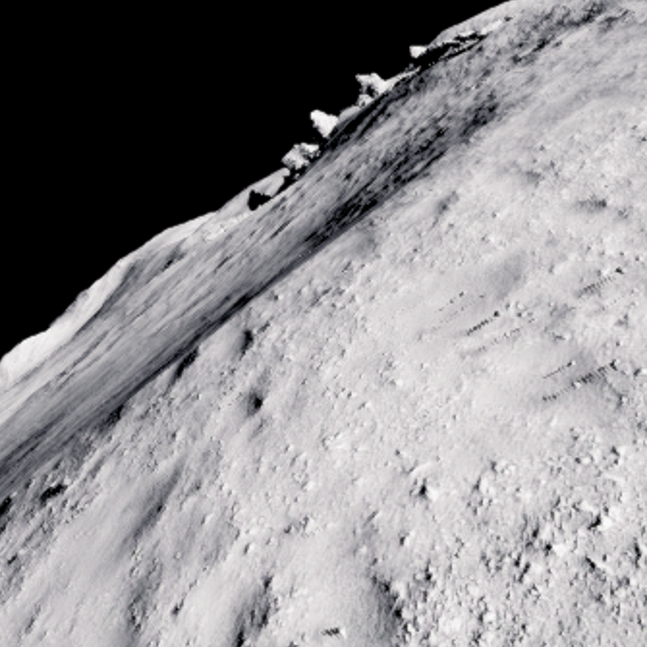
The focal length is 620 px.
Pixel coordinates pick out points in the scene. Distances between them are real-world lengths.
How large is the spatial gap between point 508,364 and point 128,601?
372 centimetres

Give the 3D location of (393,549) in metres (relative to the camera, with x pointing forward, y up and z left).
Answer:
(4.22, -1.46, -0.43)

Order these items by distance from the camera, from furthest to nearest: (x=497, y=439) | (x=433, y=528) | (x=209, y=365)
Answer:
(x=209, y=365) > (x=497, y=439) > (x=433, y=528)

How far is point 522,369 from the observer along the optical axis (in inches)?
202

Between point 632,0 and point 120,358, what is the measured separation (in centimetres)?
1975

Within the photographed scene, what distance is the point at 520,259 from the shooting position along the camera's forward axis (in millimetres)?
6496

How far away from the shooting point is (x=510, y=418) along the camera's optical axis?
4.76 meters

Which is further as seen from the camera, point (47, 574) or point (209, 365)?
point (209, 365)

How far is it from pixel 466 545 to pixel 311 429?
1923 mm

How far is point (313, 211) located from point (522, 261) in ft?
44.0

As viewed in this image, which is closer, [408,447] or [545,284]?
[408,447]

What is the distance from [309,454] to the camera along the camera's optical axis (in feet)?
17.6

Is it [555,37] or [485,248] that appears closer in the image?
[485,248]

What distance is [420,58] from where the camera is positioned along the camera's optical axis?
130ft

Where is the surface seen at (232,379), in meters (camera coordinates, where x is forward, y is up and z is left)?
(7.10, -0.63, 1.08)

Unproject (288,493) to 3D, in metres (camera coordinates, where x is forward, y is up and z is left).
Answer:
(5.15, -1.38, 0.31)

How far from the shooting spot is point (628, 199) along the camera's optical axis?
6.58 meters

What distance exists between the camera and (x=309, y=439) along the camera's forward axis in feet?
18.1

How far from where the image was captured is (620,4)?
2167 cm

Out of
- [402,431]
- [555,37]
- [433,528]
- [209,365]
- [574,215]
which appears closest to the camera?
[433,528]

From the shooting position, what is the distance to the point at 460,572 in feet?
12.8

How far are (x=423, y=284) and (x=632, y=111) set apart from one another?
4.02m

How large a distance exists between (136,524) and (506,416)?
3610mm
